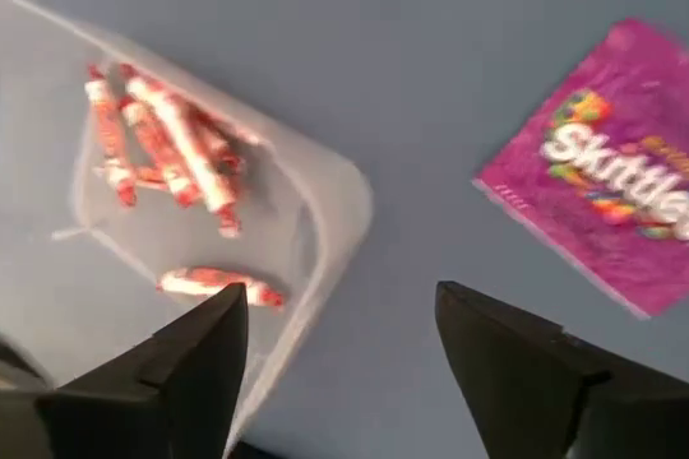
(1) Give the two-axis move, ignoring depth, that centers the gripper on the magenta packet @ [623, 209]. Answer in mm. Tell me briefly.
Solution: Shift 105 mm right and 13 mm up.
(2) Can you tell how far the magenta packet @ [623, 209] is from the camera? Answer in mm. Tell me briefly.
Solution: Somewhere near 146 mm.
